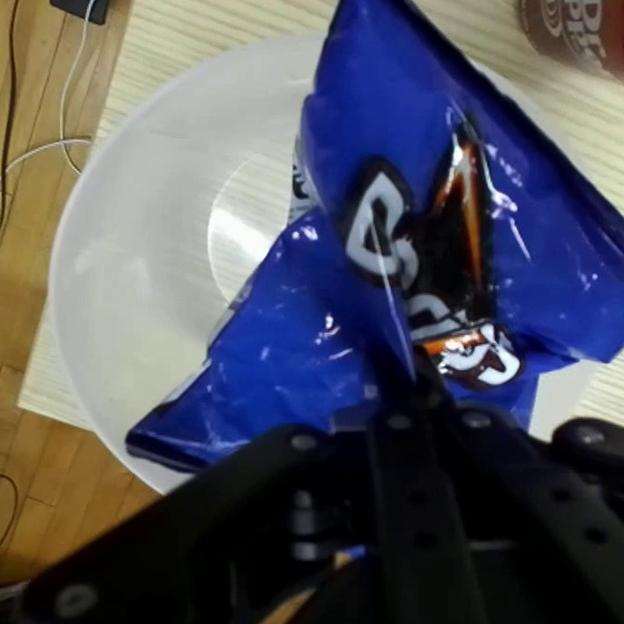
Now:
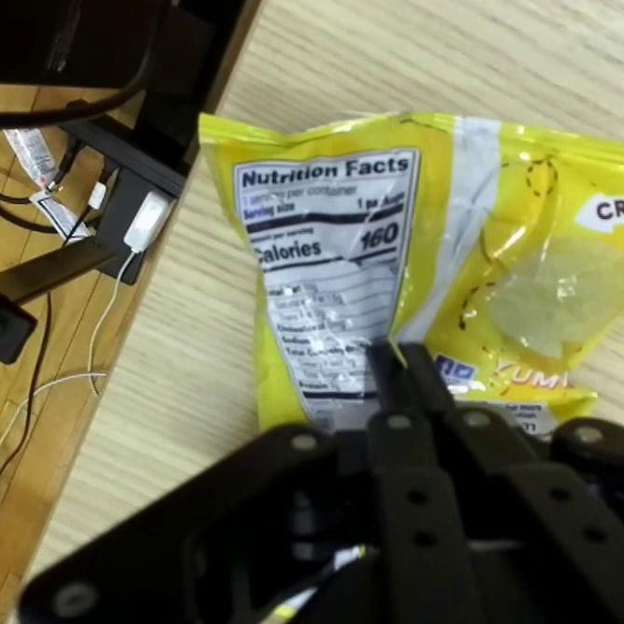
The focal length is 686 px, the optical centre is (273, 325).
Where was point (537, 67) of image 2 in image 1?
out of view
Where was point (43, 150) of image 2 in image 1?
out of view
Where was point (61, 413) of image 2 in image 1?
[36, 192]
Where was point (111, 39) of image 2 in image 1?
out of view
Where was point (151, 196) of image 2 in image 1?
out of view
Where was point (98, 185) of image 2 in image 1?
out of view
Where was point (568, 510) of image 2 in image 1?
on the gripper
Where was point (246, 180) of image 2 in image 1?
out of view
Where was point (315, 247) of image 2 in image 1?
out of view
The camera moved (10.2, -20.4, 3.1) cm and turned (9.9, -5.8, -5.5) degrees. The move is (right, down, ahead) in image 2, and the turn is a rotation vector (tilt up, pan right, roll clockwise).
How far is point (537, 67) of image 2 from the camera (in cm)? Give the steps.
Same point in image 1: out of view, so can't triangulate
Depth by eye ≈ 19.0 cm
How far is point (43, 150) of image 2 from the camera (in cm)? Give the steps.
Same point in image 1: out of view, so can't triangulate
Depth by eye ≈ 94.1 cm
